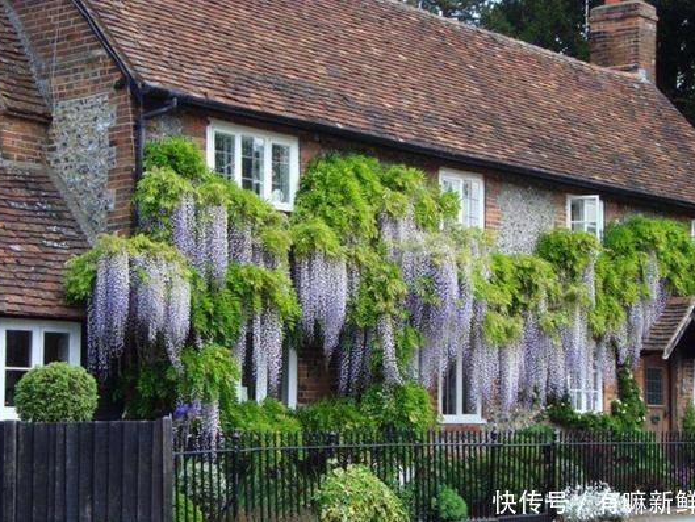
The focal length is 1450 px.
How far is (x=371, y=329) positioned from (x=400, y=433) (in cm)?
255

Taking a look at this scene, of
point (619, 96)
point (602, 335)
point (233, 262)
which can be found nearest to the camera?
point (233, 262)

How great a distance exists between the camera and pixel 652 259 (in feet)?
87.5

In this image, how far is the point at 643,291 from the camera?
26.2 meters

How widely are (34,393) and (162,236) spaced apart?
3797mm

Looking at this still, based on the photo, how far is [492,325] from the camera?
21.4m

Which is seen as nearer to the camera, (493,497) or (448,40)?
(493,497)

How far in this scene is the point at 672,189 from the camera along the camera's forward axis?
28094 millimetres

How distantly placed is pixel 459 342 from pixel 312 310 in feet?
8.91

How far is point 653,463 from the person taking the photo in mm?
21773

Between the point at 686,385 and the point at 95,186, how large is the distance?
1441cm

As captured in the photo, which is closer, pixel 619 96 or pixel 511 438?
pixel 511 438

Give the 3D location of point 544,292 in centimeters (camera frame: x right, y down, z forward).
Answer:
(316, 50, 2317)

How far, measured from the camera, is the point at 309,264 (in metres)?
19.6

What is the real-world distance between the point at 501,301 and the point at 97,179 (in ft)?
21.3

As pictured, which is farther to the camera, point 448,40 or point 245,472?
point 448,40

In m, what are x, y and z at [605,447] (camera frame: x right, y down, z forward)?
(3.70, 2.68, 20.80)

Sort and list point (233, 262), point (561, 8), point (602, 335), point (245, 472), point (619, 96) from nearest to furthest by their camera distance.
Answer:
point (245, 472) → point (233, 262) → point (602, 335) → point (619, 96) → point (561, 8)

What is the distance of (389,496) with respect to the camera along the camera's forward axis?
16534 mm

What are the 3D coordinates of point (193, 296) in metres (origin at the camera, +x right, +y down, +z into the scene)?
(-1.91, 0.44, 17.98)

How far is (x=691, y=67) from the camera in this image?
1637 inches

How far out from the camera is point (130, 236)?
1861 centimetres

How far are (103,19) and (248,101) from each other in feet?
7.36
